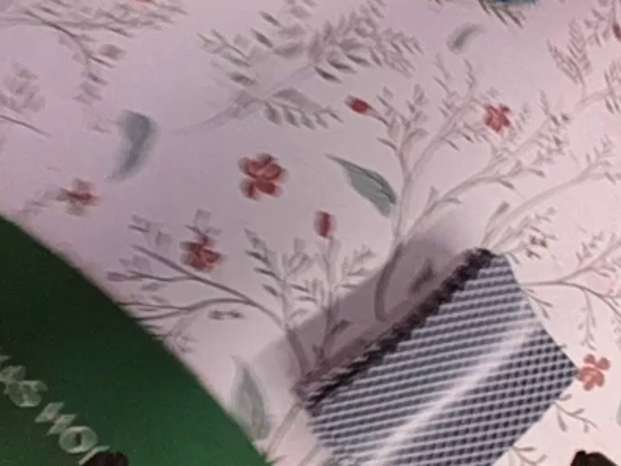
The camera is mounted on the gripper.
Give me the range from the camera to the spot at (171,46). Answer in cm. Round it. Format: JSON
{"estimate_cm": 20}

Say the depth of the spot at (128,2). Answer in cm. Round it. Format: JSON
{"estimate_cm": 19}

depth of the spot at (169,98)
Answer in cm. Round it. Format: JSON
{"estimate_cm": 19}

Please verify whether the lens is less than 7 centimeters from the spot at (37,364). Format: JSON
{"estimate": false}

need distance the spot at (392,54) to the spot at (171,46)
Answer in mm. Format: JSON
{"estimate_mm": 89}

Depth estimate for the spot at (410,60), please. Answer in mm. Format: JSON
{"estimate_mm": 213}

